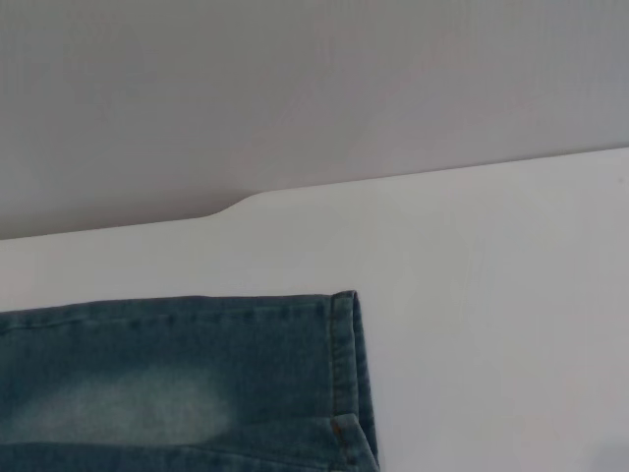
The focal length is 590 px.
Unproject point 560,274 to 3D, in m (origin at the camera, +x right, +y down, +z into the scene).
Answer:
(0.167, 0.026, 0.417)

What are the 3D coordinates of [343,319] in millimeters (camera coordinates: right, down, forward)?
(16, 58, 425)

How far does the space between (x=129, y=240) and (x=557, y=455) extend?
1.237 ft

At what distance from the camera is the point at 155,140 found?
1.557 ft

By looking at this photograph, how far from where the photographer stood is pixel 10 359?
0.46 meters

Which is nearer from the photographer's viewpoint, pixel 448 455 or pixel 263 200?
pixel 448 455

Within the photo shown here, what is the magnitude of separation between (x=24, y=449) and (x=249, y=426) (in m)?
0.14

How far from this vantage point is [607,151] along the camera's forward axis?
0.49m

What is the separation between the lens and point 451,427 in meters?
0.36

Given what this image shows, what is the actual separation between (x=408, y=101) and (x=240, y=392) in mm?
241

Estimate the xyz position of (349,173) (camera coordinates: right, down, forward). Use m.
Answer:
(0.024, -0.055, 0.512)

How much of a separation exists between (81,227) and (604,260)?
0.45 metres

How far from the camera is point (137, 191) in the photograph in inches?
20.79

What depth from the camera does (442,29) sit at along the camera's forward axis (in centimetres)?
38.9

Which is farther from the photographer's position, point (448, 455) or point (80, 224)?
point (80, 224)

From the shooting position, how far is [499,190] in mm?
481

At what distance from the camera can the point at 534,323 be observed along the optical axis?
396 millimetres

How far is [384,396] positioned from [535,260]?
0.15 metres

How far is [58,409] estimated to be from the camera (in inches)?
16.63

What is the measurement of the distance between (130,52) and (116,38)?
0.041ft
